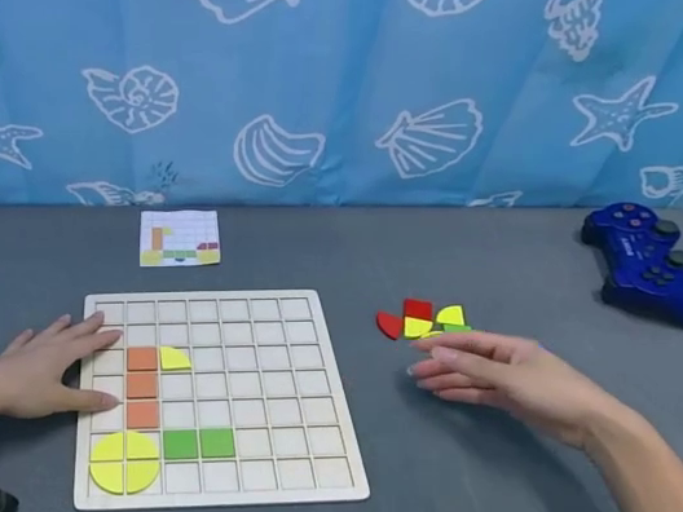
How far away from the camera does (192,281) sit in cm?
59.1

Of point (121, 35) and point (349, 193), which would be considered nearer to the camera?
point (121, 35)

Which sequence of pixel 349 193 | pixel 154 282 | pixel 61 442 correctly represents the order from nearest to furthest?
1. pixel 61 442
2. pixel 154 282
3. pixel 349 193

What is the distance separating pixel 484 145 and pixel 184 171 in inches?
11.83

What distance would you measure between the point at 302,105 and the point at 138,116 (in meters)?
0.155

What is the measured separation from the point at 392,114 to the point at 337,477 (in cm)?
37.4

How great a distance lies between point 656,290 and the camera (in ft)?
2.122

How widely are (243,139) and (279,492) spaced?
36.7 cm

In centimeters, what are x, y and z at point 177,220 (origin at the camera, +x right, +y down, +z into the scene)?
(-17.3, -4.4, 64.5)

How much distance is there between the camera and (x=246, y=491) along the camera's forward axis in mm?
450

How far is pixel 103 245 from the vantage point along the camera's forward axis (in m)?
0.606

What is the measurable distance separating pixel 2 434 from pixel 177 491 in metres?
0.150

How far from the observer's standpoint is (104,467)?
0.436 m

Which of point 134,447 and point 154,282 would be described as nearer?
point 134,447

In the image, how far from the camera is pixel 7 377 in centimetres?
38.9

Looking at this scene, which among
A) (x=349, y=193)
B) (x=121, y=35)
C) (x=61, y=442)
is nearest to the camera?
(x=61, y=442)

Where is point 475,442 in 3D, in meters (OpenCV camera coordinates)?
(0.103, 0.166, 0.521)

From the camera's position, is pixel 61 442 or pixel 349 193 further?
pixel 349 193

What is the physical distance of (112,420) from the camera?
463mm

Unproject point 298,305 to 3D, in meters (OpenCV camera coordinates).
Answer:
(-0.041, 0.052, 0.593)

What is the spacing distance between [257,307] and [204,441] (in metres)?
0.159

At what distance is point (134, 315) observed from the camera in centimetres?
54.2

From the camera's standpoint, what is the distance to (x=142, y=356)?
51.3cm
